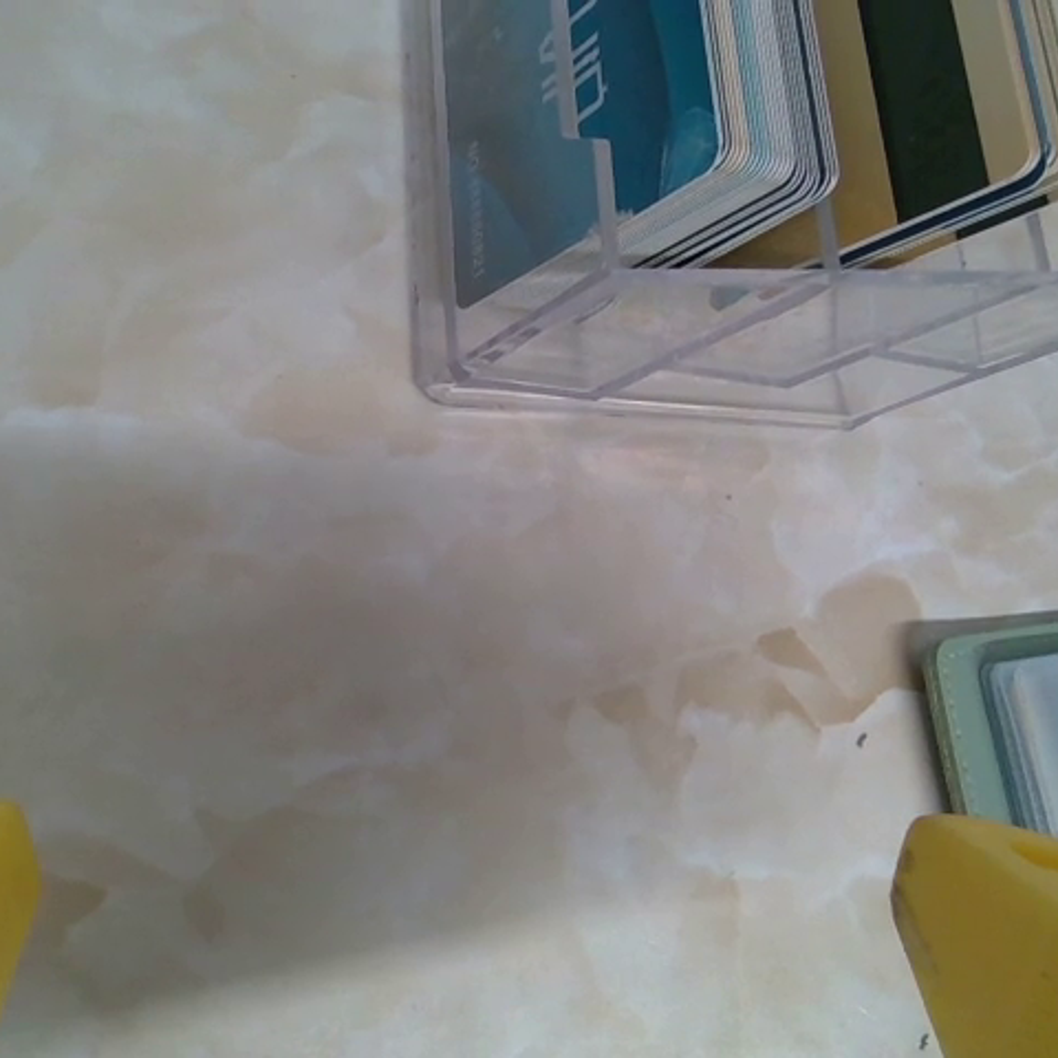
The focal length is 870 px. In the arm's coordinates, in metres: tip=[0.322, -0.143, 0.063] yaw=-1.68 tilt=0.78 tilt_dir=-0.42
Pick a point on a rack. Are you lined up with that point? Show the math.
Rack: at (585, 340)
Going straight down, the gripper lands at: (374, 828)
Error right in the image: about 0.036 m
Error up in the image: about 0.088 m
Image right, in the arm's axes = (cos(yaw), sin(yaw)) = (cos(-1.68), sin(-1.68)) = (-0.109, -0.994)
Image up, in the arm's axes = (-sin(yaw), cos(yaw)) = (0.994, -0.109)
Move = error right * image right + error up * image up = 0.036 * (-0.109, -0.994) + 0.088 * (0.994, -0.109) = (0.084, -0.045) m
Target = tip + move = (0.322, -0.143) + (0.084, -0.045) = (0.406, -0.188) m
Distance to move = sqrt(0.084^2 + (-0.045)^2) = 0.095 m
Lined up (within 0.02 m)? 0.095 >= 0.02, so no
